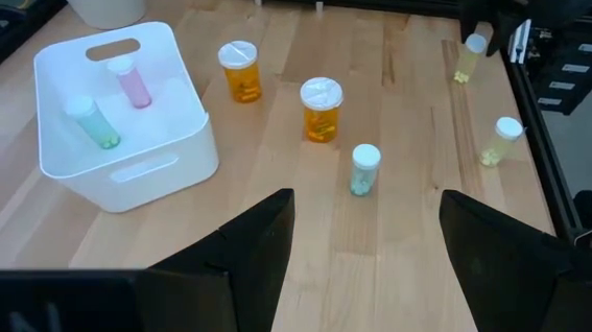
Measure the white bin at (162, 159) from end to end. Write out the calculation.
True span ≈ 16.8 cm
Endpoints: (39, 139), (200, 102)
Span in the image = √((200 - 39)² + (139 - 102)²) = 165 px
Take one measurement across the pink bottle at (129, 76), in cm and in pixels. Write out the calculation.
True span ≈ 6.2 cm
Endpoints: (116, 57), (147, 104)
Span in the image = √((147 - 116)² + (104 - 57)²) = 56 px
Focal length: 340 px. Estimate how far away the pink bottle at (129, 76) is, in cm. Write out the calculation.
Distance = focal length × true span / span in the image = 340 × 6.2 / 56 = 37.6 cm
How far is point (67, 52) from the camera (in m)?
0.37
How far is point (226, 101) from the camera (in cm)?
44.2
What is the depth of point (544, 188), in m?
0.39
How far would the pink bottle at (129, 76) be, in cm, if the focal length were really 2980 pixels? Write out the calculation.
Distance = focal length × true span / span in the image = 2980 × 6.2 / 56 = 329.9 cm
